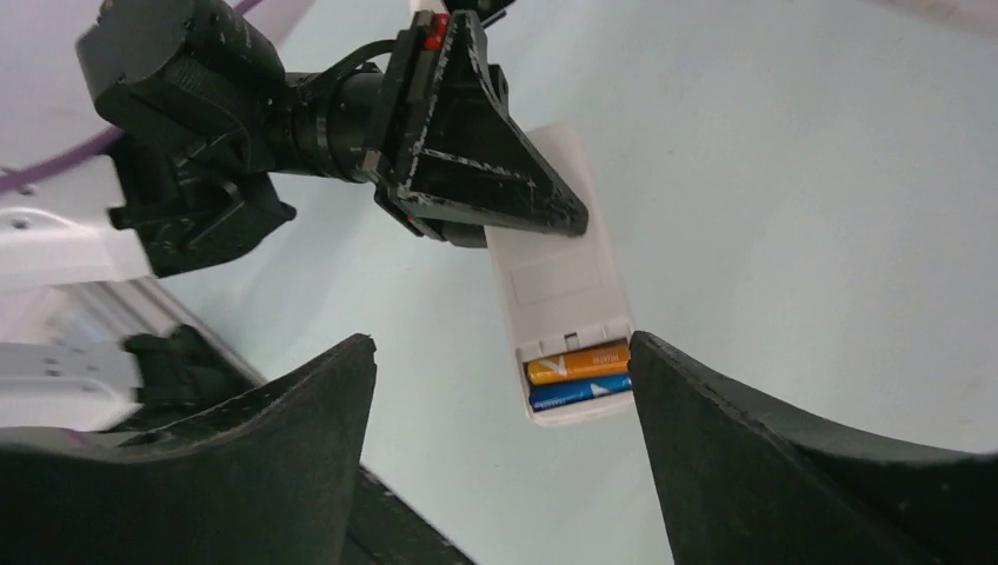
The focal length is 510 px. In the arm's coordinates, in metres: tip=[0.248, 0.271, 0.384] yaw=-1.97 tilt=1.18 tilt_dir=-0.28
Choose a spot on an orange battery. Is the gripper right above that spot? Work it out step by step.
Orange battery: at (597, 361)
Spot straight below the gripper: (545, 368)
Gap right in the image ≈ 0.021 m
Gap up in the image ≈ 0.001 m
Image right, in the arm's axes = (cos(yaw), sin(yaw)) = (cos(-1.97), sin(-1.97)) = (-0.389, -0.921)
Image up, in the arm's axes = (-sin(yaw), cos(yaw)) = (0.921, -0.389)
Move = gap right × image right + gap up × image up = 0.021 × (-0.389, -0.921) + 0.001 × (0.921, -0.389) = (-0.007, -0.020) m
New position = tip + move = (0.248, 0.271) + (-0.007, -0.020) = (0.241, 0.251) m
Distance to move = √((-0.007)² + (-0.020)²) = 0.021 m
Lined up (within 0.02 m)? 0.021 ≥ 0.02, so no
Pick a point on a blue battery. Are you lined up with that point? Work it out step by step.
Blue battery: at (552, 394)
Spot straight below the gripper: (545, 368)
Gap right in the image ≈ 0.002 m
Gap up in the image ≈ -0.011 m
Image right, in the arm's axes = (cos(yaw), sin(yaw)) = (cos(-1.97), sin(-1.97)) = (-0.389, -0.921)
Image up, in the arm's axes = (-sin(yaw), cos(yaw)) = (0.921, -0.389)
Move = gap right × image right + gap up × image up = 0.002 × (-0.389, -0.921) + (-0.011) × (0.921, -0.389) = (-0.011, 0.002) m
New position = tip + move = (0.248, 0.271) + (-0.011, 0.002) = (0.237, 0.273) m
Distance to move = √((-0.011)² + 0.002²) = 0.011 m
Lined up (within 0.02 m)? 0.011 < 0.02, so yes
